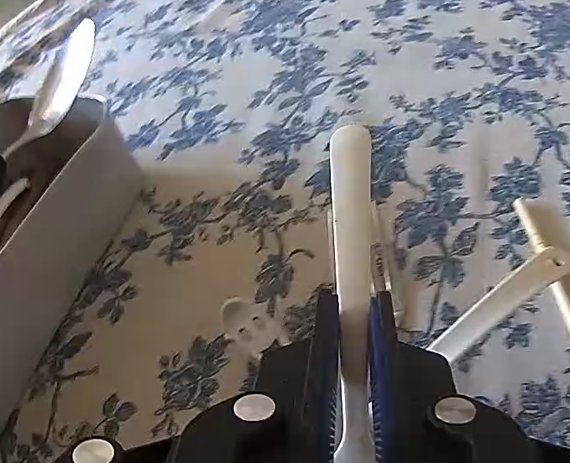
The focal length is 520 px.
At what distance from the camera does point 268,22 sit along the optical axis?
0.400 meters

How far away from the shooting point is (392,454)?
74 mm

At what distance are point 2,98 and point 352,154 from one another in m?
0.421

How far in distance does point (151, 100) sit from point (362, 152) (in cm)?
24.4

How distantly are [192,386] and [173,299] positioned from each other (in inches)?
1.83

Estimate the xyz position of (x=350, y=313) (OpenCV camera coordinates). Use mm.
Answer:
(16, 20, 125)

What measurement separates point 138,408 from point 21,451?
0.214 feet

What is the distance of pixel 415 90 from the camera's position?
0.297 metres

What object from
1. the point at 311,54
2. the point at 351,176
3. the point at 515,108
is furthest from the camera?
the point at 311,54

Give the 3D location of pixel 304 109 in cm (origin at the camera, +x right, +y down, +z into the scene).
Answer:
(1.1, -7.4, 30.7)

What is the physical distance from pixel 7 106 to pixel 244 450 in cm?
31.2

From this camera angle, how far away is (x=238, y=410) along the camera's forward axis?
0.271ft

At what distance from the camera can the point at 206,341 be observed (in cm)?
21.7

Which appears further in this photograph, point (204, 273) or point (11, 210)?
point (11, 210)

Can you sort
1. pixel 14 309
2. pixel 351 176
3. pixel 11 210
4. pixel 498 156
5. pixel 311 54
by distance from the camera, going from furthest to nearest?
pixel 311 54, pixel 11 210, pixel 498 156, pixel 14 309, pixel 351 176

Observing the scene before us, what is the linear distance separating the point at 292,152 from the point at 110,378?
0.504ft

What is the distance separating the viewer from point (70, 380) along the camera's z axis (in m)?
0.219

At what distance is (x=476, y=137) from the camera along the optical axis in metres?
0.258

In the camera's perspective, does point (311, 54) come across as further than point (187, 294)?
Yes

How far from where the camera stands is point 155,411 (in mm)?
201

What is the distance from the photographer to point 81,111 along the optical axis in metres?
0.282

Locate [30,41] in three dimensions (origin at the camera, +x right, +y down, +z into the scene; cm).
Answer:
(-30.4, -21.0, 52.2)

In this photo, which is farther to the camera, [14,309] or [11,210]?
[11,210]
